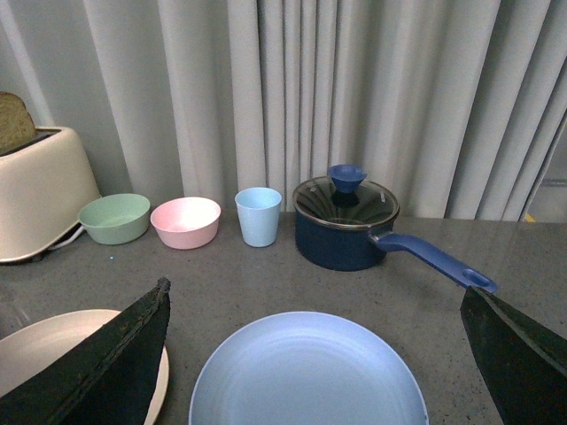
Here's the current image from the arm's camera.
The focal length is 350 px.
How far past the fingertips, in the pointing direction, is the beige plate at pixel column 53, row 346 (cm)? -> 19.3 cm
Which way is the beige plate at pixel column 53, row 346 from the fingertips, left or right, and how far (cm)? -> 27.1 cm left
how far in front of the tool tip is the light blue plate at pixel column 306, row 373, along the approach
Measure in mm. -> 170 mm
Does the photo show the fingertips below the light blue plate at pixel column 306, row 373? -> no
